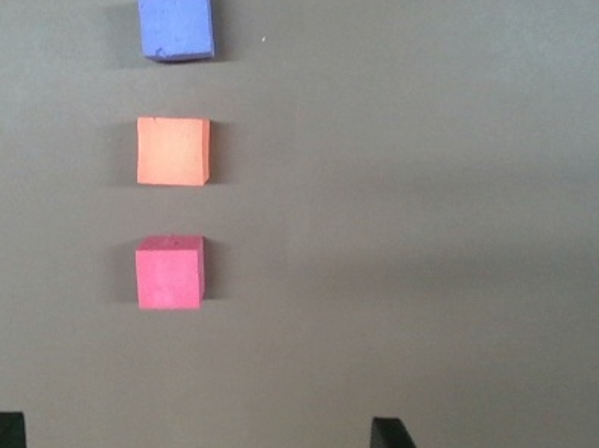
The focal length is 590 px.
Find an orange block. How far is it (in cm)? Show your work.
Position in the image: (172, 144)
Edges: (138, 151), (208, 151)
Apparent size = 208 − 138 = 70 px
Actual size ≈ 6.5 cm
Depth = focal length × actual size / apparent size = 590 × 6.5 / 70 = 54.8 cm
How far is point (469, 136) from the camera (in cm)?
58.6
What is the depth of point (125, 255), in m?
0.62
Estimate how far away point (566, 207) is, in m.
0.60
